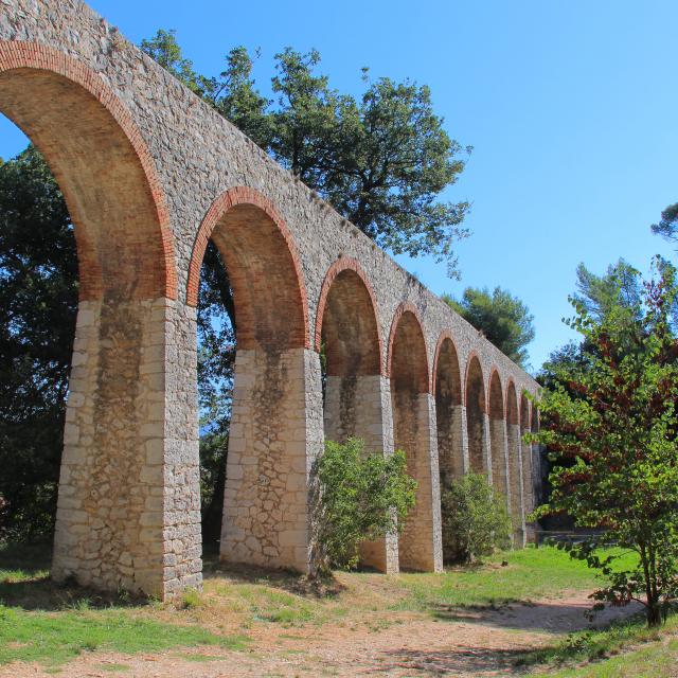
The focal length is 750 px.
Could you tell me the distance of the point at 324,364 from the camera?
17.0 meters

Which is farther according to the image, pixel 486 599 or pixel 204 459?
pixel 204 459

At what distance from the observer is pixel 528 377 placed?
3086cm

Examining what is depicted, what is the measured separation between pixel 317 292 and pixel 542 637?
5.53 meters

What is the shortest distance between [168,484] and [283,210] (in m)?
4.48

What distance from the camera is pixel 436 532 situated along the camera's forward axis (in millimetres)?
15266

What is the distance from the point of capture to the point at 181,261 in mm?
8031

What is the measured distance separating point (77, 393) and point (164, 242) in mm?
1790

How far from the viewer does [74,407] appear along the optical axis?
25.1 ft

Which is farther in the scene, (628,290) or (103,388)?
(628,290)

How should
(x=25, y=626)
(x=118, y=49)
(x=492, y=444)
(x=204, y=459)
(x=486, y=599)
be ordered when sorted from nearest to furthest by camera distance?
(x=25, y=626) < (x=118, y=49) < (x=486, y=599) < (x=204, y=459) < (x=492, y=444)

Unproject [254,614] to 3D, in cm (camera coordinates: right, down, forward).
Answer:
(-88, 290, 787)

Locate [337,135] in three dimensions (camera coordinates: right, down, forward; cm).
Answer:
(-4, -534, 1962)

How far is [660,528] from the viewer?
648 centimetres

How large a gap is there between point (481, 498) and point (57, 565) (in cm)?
1124

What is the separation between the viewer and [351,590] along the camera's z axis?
1034 centimetres

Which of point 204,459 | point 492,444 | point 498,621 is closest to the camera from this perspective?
point 498,621

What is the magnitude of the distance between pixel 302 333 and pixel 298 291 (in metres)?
0.59

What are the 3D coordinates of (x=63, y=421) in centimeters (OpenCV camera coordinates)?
(-436, 130, 1184)

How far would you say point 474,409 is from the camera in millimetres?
21922

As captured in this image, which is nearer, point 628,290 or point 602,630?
point 602,630

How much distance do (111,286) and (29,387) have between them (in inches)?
197

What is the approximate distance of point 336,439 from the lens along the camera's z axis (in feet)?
44.1
